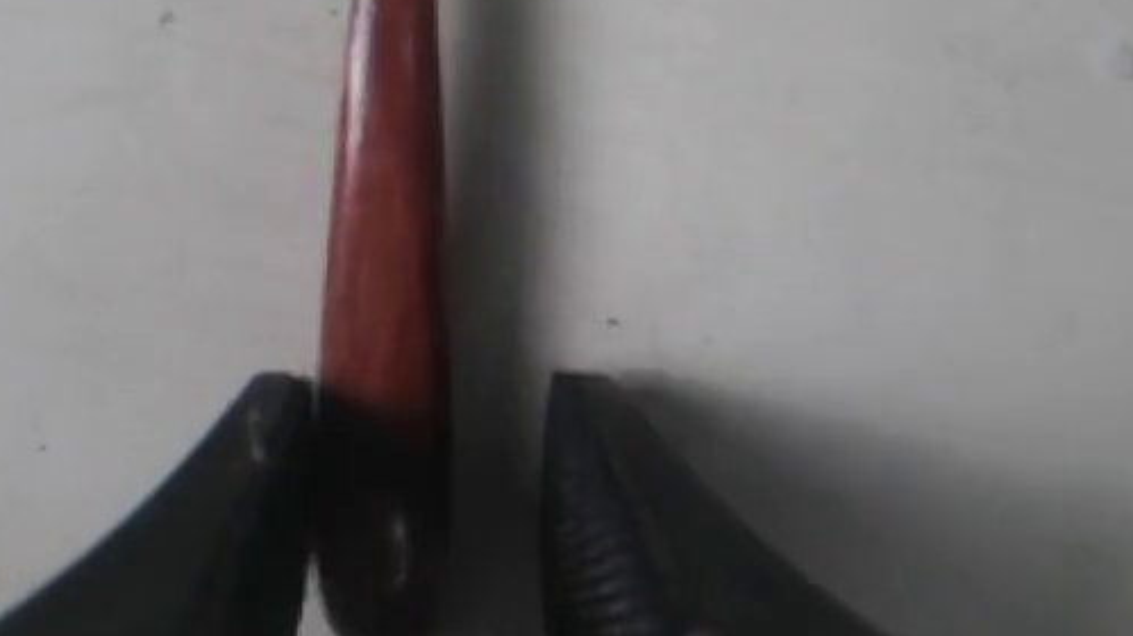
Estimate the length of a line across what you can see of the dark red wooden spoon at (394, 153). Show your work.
Real size: about 1.1 cm
Edge pixels: (338, 153), (442, 154)
Size in the image = sqrt((442 - 338)^2 + (154 - 153)^2) = 104 px
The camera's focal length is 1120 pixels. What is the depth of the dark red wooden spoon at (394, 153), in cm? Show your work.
Depth = focal length * real size / size in the image = 1120 * 1.1 / 104 = 11.8 cm
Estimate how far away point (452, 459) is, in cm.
12.6
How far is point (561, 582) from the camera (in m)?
0.107
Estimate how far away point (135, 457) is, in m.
0.128
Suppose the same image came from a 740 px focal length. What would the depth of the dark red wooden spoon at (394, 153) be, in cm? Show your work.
Depth = focal length * real size / size in the image = 740 * 1.1 / 104 = 7.8 cm
